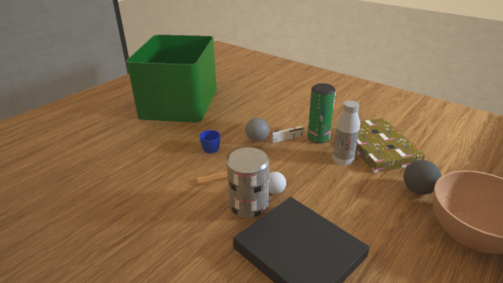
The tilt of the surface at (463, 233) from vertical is 10°.
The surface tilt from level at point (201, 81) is 90°.
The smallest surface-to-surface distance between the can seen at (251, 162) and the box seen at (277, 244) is 2.0 centimeters.
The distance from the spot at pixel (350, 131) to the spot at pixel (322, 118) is 9.3 centimeters.
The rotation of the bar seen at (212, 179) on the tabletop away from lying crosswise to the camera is 19°.
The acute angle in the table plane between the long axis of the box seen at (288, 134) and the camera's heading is 69°.
